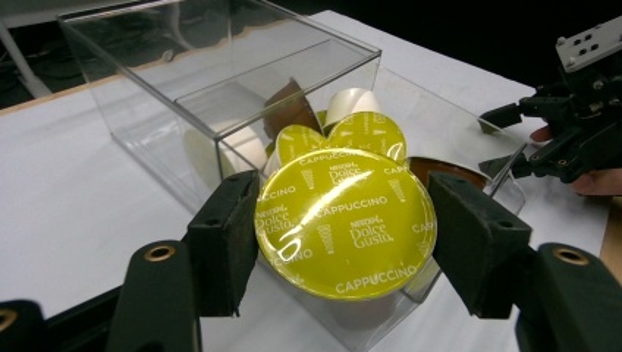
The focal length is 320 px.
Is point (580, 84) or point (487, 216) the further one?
point (580, 84)

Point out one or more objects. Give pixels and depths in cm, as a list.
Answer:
- round capsule (345, 223): 8.9 cm

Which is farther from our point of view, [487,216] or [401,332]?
[401,332]

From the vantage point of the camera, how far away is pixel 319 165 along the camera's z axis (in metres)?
0.098

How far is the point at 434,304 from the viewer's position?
10.19 inches

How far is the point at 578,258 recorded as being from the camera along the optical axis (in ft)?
0.214

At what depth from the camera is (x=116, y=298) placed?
65mm

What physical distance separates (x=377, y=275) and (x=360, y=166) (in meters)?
0.032

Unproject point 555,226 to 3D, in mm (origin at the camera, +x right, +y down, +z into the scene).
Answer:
(244, 50, 316)

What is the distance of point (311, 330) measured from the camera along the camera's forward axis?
242 mm

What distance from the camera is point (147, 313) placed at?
52mm

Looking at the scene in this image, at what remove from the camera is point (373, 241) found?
0.087 m

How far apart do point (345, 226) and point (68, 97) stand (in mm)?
424

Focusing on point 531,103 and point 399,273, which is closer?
point 399,273

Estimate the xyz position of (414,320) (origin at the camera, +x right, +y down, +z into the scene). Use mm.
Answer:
(82, 114, 251)

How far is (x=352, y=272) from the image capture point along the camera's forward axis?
0.084 m
